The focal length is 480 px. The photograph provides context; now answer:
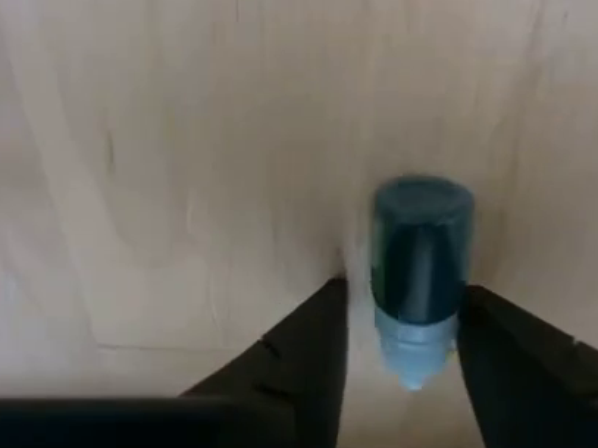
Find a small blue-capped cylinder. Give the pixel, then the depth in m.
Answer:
(423, 266), 0.088 m

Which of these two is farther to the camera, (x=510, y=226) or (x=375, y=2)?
(x=510, y=226)

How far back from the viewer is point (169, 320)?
11.7 cm

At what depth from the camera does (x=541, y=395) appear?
0.063 metres

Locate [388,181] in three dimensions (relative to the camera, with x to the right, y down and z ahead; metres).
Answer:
(0.019, -0.009, 0.096)

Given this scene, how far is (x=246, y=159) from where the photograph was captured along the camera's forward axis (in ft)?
0.317

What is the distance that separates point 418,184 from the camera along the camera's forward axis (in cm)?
9.4

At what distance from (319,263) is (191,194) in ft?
0.104

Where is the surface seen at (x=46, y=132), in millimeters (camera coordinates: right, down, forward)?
(-48, -18, 97)

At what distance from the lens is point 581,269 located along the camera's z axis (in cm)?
10.4

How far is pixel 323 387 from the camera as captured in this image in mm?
73

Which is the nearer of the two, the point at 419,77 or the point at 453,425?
the point at 419,77

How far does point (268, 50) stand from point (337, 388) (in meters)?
0.062

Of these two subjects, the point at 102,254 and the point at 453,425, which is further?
the point at 453,425

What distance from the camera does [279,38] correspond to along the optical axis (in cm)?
8.4

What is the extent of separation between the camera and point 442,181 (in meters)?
0.095

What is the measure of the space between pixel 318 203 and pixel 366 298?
0.027m

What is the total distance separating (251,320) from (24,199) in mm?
55
